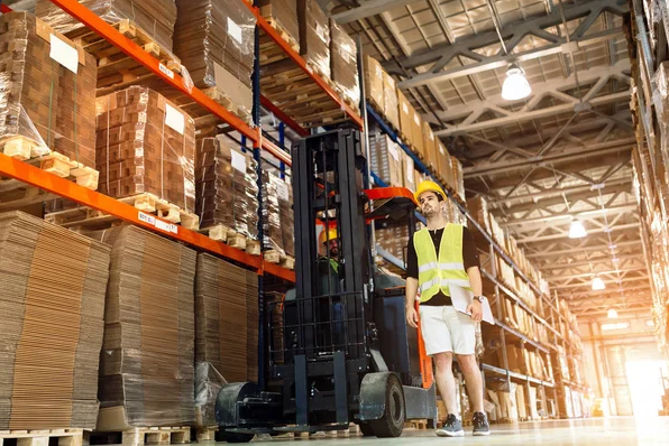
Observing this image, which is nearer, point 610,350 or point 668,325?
point 668,325

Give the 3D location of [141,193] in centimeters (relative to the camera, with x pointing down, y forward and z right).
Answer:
(-21, 455, -138)

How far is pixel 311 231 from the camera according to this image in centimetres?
471

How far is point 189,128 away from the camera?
5230mm

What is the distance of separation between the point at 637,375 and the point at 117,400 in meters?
34.7

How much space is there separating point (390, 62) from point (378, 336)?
7.69m

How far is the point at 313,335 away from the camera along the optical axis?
174 inches

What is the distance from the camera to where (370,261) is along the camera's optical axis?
15.7 ft

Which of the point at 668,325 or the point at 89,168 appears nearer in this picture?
the point at 89,168

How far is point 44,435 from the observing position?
11.1 ft

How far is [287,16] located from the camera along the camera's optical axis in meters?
6.87

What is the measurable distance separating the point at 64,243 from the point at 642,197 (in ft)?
33.3

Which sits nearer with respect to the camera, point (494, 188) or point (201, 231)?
point (201, 231)

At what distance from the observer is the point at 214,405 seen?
4484mm

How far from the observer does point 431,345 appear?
4.49m

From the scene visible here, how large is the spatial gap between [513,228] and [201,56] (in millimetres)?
16207

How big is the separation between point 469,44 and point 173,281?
7.92 meters

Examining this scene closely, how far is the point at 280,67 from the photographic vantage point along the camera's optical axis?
7.16 m

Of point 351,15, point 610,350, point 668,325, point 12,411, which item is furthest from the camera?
point 610,350

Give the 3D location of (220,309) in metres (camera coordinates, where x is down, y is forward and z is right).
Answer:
(0.71, 5.17, -0.93)

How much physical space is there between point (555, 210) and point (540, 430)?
15845 mm

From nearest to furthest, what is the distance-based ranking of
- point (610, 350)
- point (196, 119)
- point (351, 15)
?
1. point (196, 119)
2. point (351, 15)
3. point (610, 350)

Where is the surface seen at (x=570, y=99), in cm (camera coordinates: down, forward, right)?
(-232, 1190, 442)
